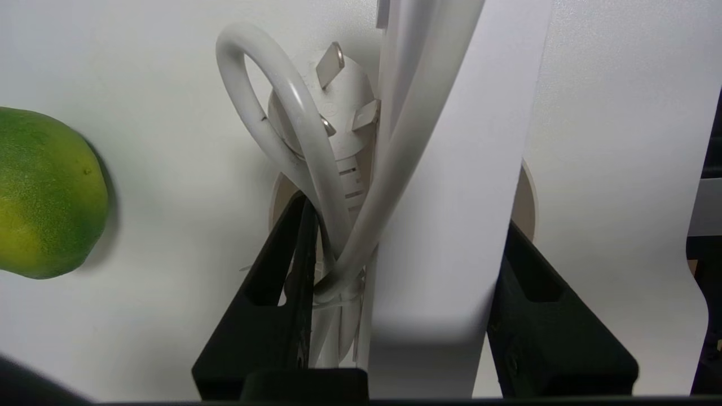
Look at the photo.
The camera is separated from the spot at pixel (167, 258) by 24 centimeters.
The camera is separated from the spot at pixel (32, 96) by 21 centimeters.
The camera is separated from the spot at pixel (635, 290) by 23 centimeters.
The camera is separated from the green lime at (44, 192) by 17 centimeters.
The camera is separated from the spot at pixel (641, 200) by 21 centimeters.
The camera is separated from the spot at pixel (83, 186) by 19 centimeters.
